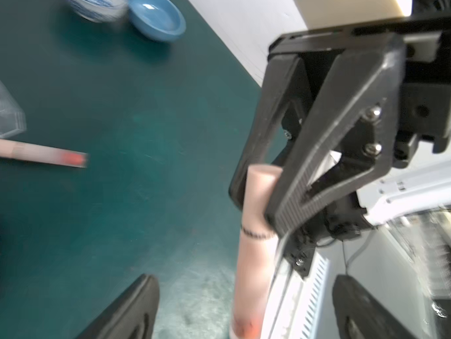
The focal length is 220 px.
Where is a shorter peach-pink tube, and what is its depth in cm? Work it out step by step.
Pixel: (259, 239)
Opposite edges: (238, 254), (274, 258)
Size in pixels = sqrt((274 - 238)**2 + (258 - 254)**2) = 36 px
Actual size ~ 1.7 cm
Depth = focal length * actual size / size in pixels = 220 * 1.7 / 36 = 10.4 cm
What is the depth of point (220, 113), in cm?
50.1
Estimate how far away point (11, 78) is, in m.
0.28
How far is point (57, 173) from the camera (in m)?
0.27
